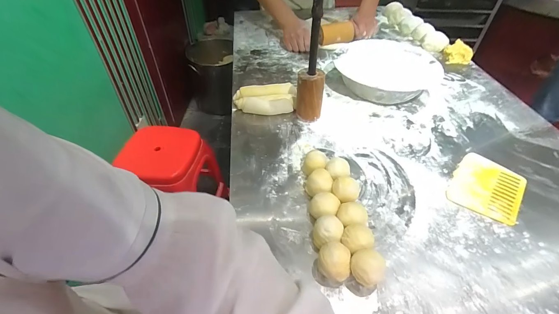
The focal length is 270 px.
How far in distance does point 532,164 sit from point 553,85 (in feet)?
3.037

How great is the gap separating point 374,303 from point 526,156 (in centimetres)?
50.8

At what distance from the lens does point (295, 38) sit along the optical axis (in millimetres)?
1014

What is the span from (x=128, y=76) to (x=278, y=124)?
918 mm

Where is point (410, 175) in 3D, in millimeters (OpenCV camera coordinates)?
(273, 39, 572)

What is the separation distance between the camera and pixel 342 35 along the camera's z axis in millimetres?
1018

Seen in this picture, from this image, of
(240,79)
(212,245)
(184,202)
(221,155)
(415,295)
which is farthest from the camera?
(221,155)

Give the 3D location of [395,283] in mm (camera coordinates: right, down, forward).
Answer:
(176, 191, 416)

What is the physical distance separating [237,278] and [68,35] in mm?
1028

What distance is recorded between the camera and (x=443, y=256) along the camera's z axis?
448mm

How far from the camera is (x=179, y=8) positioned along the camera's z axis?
73.18 inches

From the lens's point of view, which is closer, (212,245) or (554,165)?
(212,245)

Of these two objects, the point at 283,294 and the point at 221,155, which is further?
the point at 221,155

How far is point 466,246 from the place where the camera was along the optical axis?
45.9cm

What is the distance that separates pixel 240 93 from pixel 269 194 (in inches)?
12.94

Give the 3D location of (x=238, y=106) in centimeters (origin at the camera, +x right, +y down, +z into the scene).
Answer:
(-11.1, -13.6, 73.6)

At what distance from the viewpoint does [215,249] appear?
0.252 meters

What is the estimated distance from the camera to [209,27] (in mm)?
2251

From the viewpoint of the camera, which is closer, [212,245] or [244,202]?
[212,245]

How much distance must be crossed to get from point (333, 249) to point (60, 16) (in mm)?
1066

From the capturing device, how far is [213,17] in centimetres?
236.8

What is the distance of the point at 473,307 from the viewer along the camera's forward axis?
1.296 feet

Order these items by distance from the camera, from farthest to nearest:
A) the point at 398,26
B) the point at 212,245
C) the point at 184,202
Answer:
1. the point at 398,26
2. the point at 184,202
3. the point at 212,245
